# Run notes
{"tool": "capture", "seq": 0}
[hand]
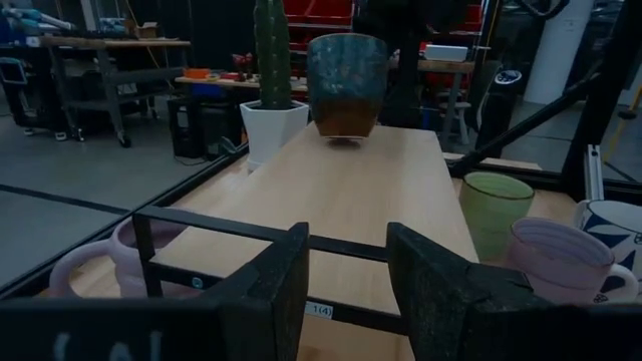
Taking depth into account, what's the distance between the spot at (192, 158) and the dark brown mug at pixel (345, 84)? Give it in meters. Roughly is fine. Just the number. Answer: 3.3
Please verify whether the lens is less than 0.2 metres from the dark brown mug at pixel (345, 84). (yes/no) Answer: No
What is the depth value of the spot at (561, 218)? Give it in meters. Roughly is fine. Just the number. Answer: 0.6
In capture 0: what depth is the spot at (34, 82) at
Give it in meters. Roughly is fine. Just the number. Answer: 3.4
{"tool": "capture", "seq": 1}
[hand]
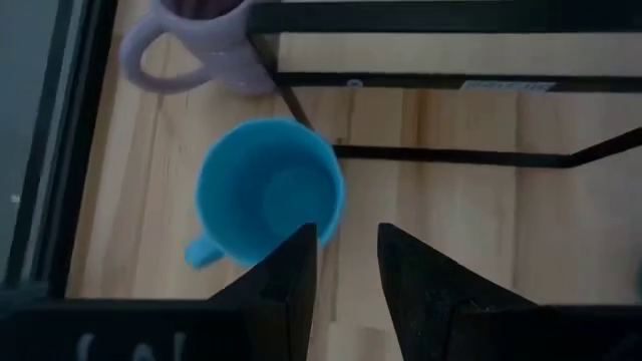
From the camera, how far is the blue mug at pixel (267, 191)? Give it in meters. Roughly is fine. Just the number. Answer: 0.3
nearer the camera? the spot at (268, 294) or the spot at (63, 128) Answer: spot at (268, 294)
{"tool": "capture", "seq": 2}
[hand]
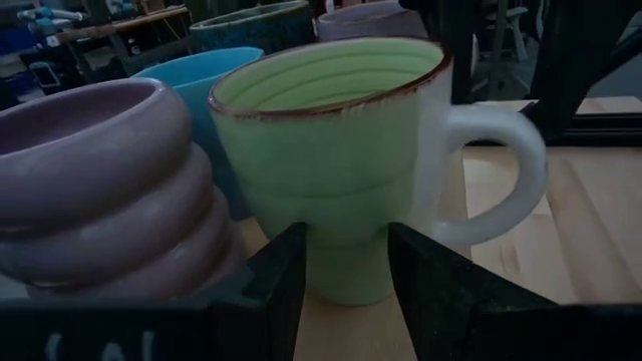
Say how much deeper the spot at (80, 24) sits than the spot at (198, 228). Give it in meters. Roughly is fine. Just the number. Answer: 3.3
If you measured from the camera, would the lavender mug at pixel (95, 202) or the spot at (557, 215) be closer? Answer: lavender mug at pixel (95, 202)
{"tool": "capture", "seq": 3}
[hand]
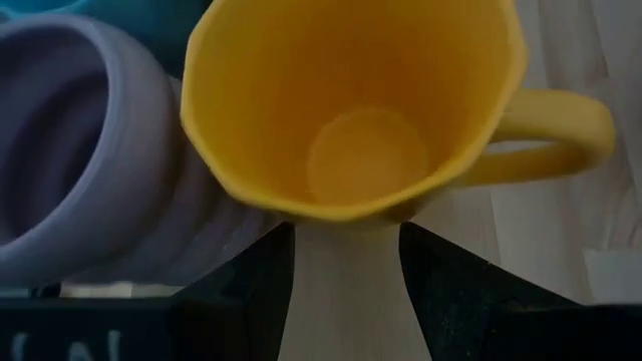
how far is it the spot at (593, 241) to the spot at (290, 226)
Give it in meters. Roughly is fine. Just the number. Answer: 0.3
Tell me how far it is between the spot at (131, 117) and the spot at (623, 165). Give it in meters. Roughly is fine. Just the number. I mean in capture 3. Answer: 0.4
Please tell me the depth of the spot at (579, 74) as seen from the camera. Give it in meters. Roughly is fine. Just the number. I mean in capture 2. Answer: 0.1
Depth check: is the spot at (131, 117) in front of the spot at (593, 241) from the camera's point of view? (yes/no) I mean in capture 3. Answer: Yes
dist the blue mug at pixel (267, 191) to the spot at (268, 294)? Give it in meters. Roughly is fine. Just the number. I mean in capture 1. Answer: 0.2
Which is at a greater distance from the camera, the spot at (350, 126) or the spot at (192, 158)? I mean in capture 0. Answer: spot at (192, 158)
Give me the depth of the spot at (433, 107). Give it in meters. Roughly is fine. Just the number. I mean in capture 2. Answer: 0.1
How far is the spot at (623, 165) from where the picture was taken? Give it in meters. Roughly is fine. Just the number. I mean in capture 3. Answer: 0.3
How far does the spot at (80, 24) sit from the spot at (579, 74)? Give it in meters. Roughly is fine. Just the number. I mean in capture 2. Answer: 4.5
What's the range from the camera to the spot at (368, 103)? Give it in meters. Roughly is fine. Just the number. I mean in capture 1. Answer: 0.3
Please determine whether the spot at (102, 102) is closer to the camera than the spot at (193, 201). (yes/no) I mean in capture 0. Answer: No
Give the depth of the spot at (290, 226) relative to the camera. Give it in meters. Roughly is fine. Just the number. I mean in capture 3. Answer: 0.1
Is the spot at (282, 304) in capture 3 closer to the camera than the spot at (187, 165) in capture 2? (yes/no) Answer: Yes
